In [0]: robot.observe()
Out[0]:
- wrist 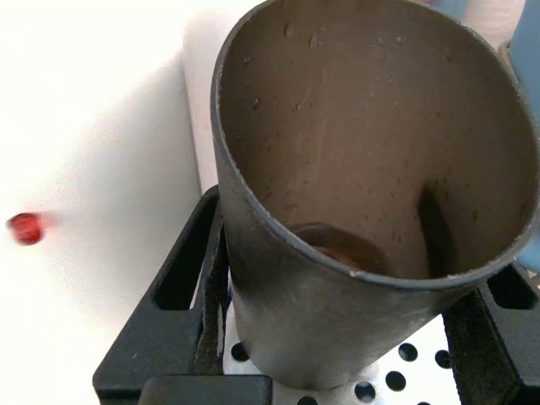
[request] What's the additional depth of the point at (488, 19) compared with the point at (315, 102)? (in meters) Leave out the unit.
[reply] 0.754
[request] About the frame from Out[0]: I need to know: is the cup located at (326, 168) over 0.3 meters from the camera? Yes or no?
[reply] no
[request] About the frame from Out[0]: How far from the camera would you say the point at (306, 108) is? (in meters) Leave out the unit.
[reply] 0.119
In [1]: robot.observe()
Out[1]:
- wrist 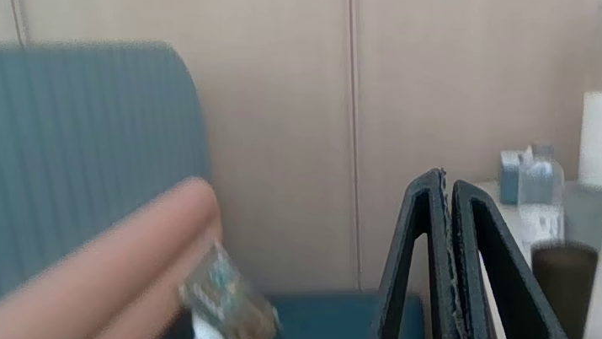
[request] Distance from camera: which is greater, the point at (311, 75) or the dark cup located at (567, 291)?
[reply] point at (311, 75)
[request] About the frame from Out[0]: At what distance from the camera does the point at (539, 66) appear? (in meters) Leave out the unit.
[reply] 0.688
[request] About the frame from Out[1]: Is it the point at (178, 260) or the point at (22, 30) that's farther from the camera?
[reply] point at (22, 30)
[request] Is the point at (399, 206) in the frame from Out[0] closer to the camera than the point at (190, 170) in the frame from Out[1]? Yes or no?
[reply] yes
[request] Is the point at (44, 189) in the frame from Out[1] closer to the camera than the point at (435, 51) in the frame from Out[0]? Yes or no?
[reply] no
